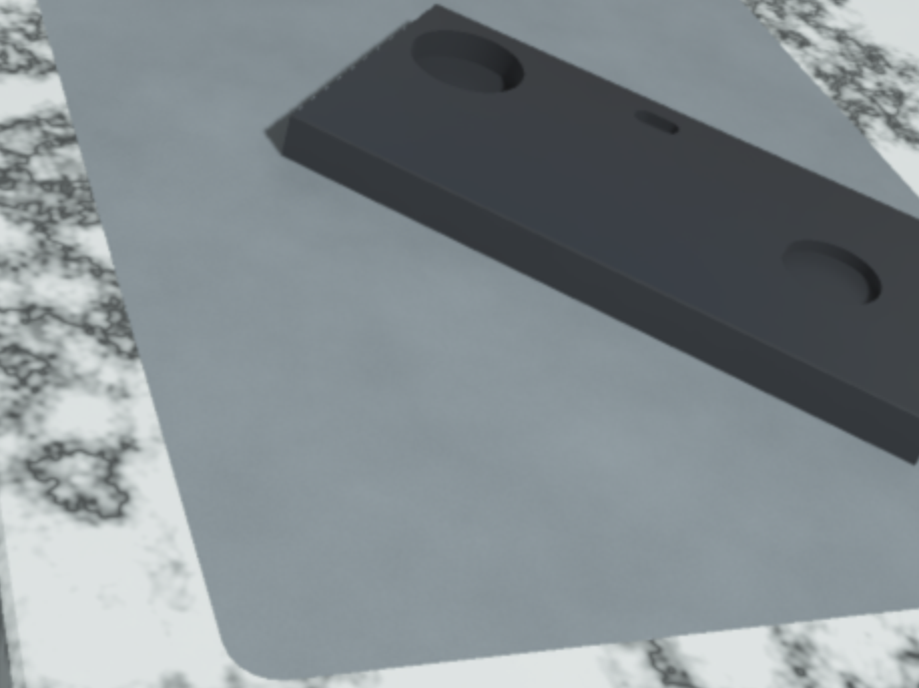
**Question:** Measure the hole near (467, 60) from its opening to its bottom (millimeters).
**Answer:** 9 mm

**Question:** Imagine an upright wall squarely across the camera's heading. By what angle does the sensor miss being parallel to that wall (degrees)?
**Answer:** 38 deg

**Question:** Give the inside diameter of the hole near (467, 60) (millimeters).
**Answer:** 35 mm

